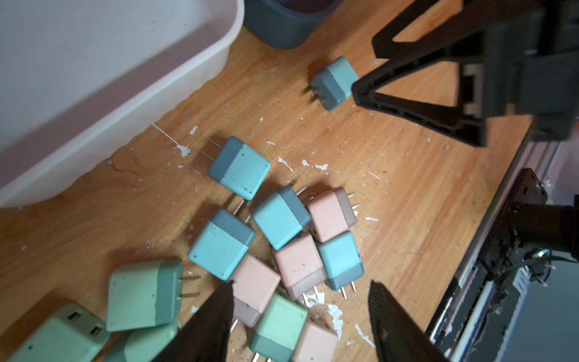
The z-distance from the camera to the surface at (135,21) is 20.1 cm.
The surface at (250,88) sits 23.4 cm from the camera.
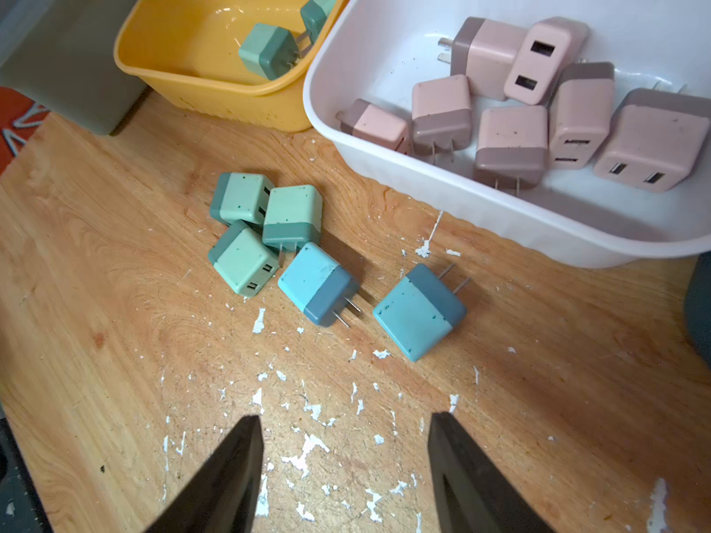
The z-distance from the camera to the surface at (498,351) is 19.4 cm.
The surface at (226,385) sits 23.5 cm from the camera.
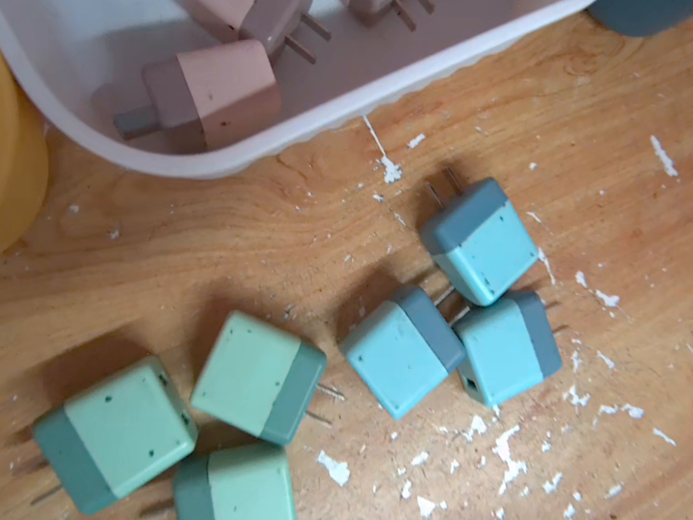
The z-distance from the camera to the surface at (351,123) is 23.8 cm.
The surface at (296,202) sits 23.0 cm from the camera.
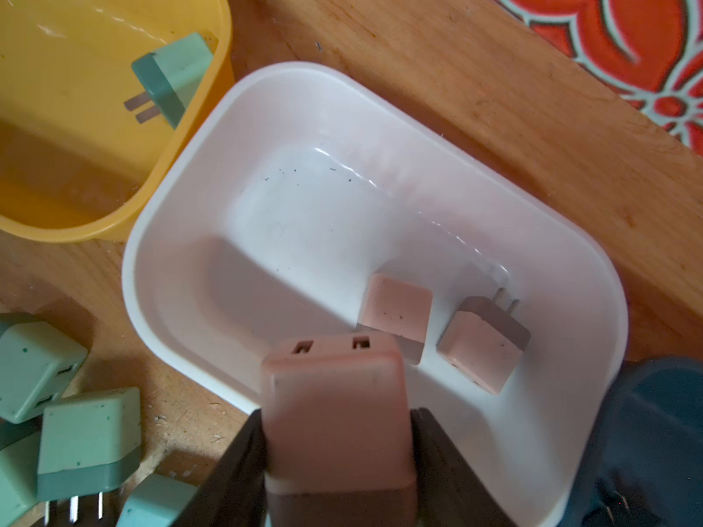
The z-distance from the camera to the surface at (451,371) is 21.3 cm.
The surface at (242,121) sits 16.6 cm from the camera.
